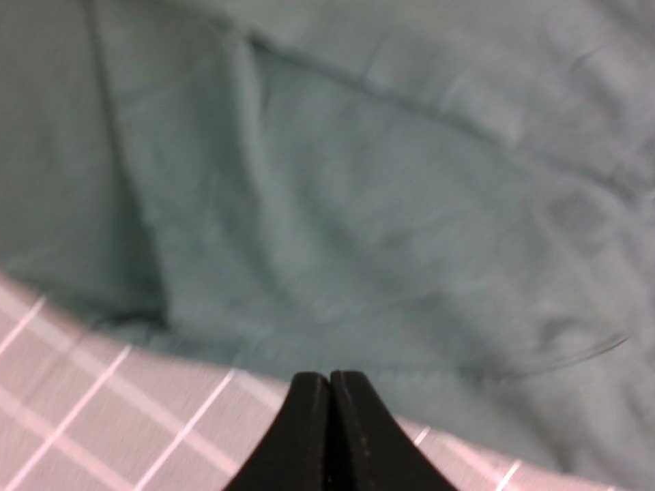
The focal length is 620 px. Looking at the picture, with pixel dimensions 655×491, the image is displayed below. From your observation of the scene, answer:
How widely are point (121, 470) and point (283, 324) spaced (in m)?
0.108

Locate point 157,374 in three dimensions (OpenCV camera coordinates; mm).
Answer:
(-86, 66, 311)

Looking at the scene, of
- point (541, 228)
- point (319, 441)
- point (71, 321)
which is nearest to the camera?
point (319, 441)

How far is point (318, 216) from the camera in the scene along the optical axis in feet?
1.068

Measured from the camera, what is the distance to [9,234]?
307 millimetres

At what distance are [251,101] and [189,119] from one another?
0.034m

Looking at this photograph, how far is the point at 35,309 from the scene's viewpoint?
0.307m

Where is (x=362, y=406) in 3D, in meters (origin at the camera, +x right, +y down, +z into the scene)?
(0.006, 0.026, 0.098)

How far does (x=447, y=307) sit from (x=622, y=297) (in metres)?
0.096

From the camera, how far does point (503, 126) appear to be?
34.4 cm

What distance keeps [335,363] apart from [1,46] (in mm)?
239

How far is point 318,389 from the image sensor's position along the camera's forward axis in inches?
4.10

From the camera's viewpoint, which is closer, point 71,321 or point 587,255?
point 71,321

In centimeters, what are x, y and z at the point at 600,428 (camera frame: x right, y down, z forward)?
(14.1, 9.5, 32.4)

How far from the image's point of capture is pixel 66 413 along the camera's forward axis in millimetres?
304

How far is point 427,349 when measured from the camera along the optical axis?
1.069 ft

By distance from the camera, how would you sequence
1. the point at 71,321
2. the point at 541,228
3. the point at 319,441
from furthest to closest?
the point at 541,228, the point at 71,321, the point at 319,441

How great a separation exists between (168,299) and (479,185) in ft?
0.573

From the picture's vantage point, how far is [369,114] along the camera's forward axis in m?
0.335

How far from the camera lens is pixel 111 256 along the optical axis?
0.311 metres

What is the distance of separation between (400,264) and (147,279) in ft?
0.432

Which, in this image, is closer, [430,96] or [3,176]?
[3,176]
